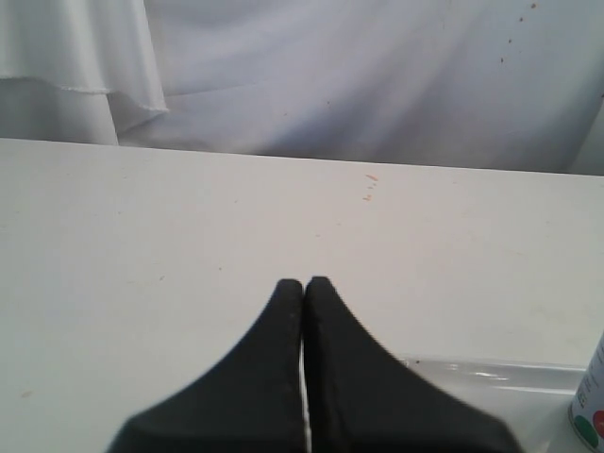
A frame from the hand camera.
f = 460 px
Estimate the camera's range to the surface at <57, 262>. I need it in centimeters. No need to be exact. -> 46 centimeters
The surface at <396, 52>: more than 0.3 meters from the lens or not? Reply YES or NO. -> YES
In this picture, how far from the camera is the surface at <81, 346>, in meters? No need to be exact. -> 0.37 meters
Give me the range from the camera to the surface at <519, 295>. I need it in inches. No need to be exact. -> 17 inches
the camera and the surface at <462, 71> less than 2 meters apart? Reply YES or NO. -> YES
